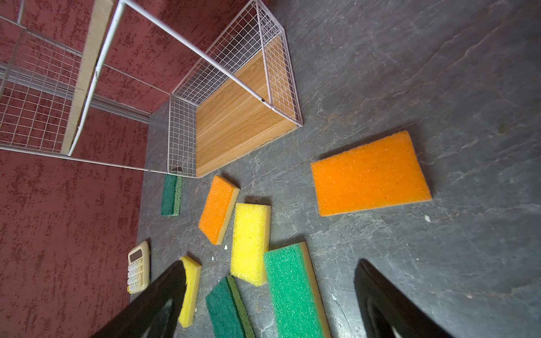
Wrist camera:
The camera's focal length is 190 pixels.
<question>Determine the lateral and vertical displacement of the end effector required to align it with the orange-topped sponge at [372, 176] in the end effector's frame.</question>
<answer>The in-plane displacement from the gripper axis to the orange-topped sponge at [372, 176] amounts to 4.8 in to the right and 0.8 in down.</answer>
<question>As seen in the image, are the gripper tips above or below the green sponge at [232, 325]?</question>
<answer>In the image, the gripper tips are above the green sponge at [232, 325].</answer>
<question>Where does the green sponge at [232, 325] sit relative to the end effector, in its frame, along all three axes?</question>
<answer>Head 2.2 in to the left, 10.8 in down and 4.1 in forward.</answer>
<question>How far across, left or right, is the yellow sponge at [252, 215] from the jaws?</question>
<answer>That's 0.8 in to the left.</answer>
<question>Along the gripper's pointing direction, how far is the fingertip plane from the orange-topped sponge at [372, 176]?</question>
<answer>About 4.9 in along the axis.</answer>
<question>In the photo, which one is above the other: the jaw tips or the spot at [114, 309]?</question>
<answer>In the photo, the jaw tips are above the spot at [114, 309].</answer>
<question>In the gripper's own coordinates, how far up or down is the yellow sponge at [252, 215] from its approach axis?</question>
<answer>The up/down move of the end effector in its own frame that lines it up with the yellow sponge at [252, 215] is 5.0 in down.</answer>
